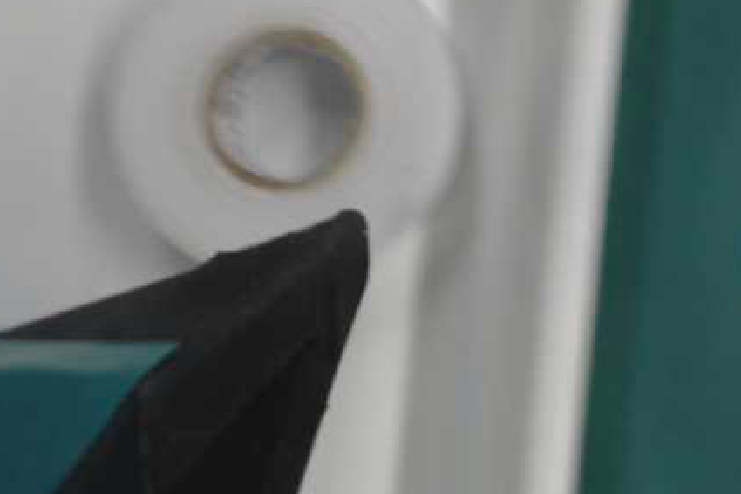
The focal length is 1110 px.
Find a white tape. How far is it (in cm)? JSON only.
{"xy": [288, 96], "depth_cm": 26.6}
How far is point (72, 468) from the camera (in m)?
0.089
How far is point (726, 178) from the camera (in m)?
0.265
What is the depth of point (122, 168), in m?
0.248
